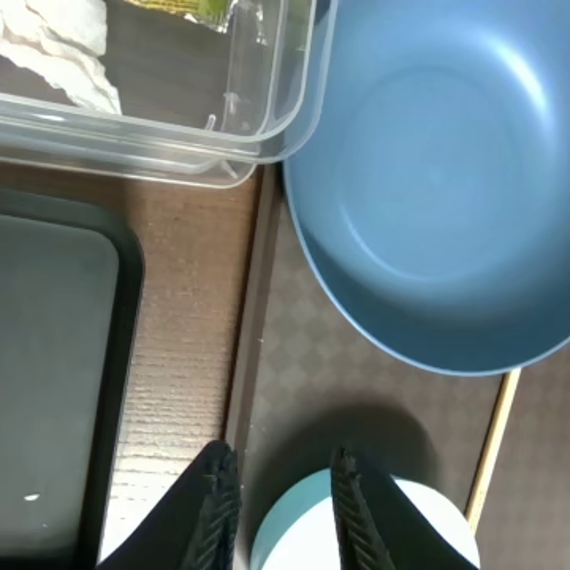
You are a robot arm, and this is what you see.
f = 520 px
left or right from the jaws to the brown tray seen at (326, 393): right
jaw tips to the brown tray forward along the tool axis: 15 cm
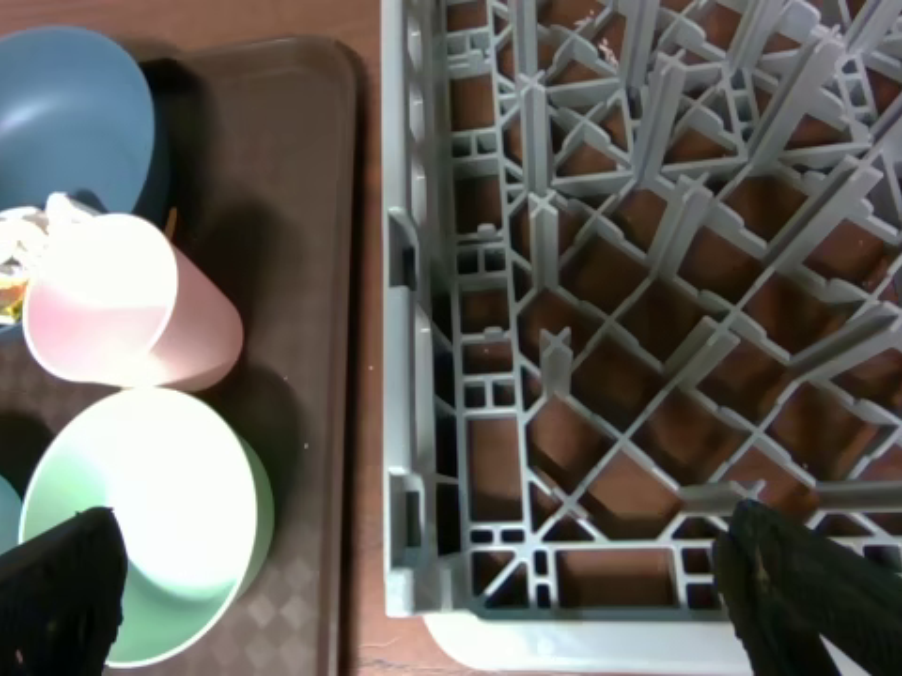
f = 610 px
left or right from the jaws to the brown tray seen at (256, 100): left
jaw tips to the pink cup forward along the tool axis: 20 cm
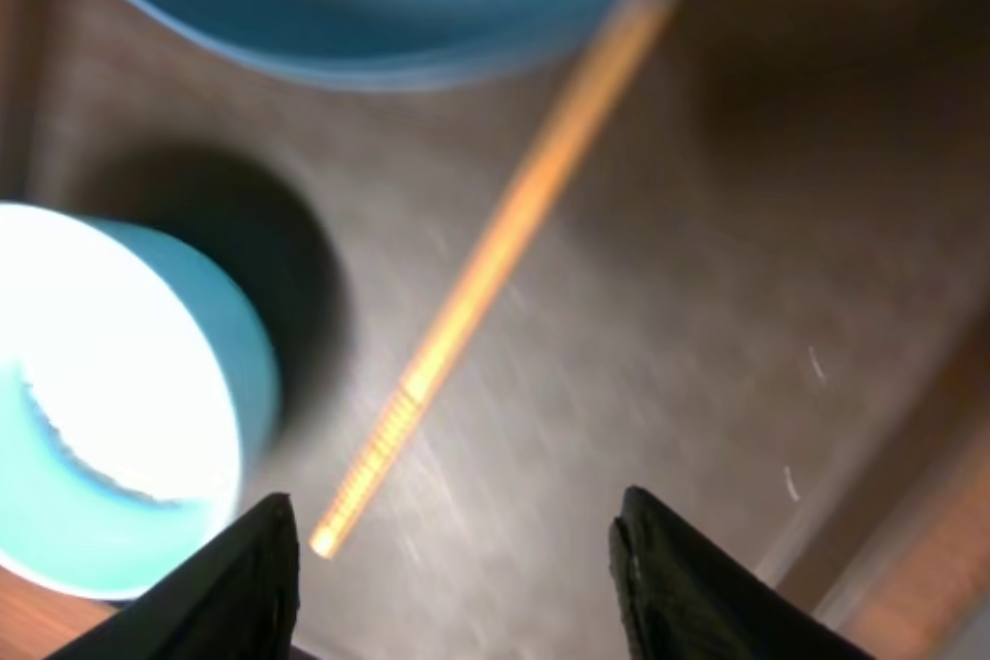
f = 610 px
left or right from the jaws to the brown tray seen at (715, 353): right
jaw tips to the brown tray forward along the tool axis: 8 cm
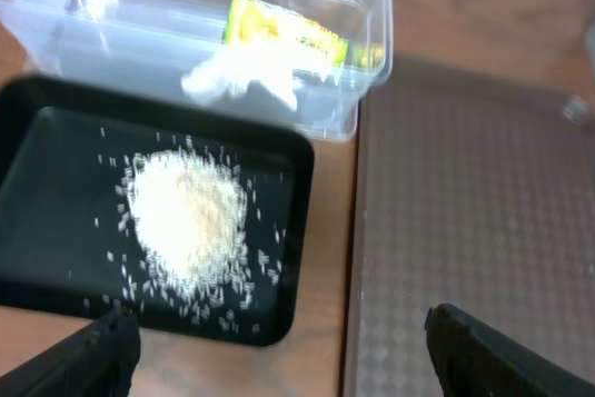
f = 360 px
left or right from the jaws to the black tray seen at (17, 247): left
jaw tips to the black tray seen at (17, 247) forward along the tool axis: 17 cm
